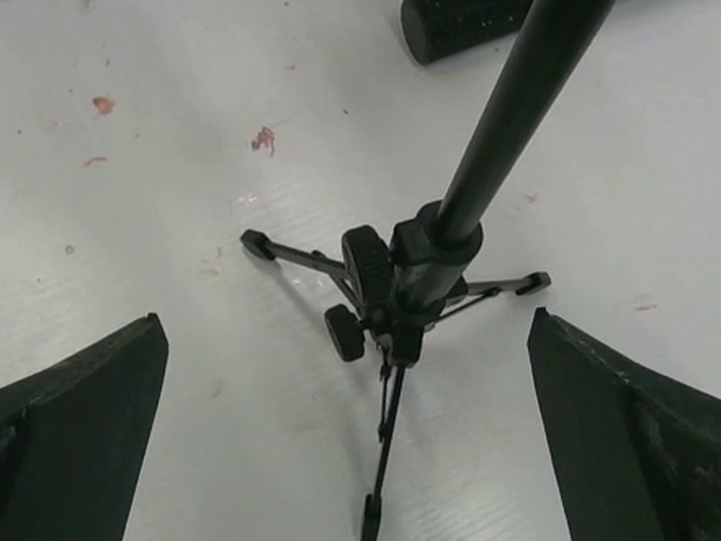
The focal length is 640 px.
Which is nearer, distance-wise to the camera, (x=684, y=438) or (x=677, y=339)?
(x=684, y=438)

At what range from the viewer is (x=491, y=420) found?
0.322 metres

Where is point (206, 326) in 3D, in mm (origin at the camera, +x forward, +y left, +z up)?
(326, 77, -28)

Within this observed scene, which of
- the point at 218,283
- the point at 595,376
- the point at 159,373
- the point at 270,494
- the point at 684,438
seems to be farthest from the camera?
the point at 218,283

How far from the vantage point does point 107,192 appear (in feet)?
1.128

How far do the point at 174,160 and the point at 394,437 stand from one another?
0.618 feet

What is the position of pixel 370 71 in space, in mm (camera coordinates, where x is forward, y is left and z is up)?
(377, -6, 118)

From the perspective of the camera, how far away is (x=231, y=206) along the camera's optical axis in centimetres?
34.6

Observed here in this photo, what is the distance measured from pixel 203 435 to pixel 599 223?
0.239 m

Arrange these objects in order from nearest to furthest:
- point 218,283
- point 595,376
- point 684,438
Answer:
point 684,438 → point 595,376 → point 218,283

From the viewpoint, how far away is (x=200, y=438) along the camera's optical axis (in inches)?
12.22

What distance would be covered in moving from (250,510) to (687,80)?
35.4cm

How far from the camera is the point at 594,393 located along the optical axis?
108 mm

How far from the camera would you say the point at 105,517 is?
117 mm

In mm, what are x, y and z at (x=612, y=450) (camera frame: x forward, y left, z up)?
(101, -40, -28)

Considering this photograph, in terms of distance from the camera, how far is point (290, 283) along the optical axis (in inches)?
13.22

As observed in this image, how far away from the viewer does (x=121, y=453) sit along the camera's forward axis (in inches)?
4.89

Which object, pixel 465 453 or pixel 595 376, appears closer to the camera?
pixel 595 376

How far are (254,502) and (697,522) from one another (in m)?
0.258

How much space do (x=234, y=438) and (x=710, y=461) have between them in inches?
10.49

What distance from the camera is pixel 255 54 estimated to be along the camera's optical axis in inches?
14.75

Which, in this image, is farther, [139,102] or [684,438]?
[139,102]

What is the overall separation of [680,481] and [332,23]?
0.358m
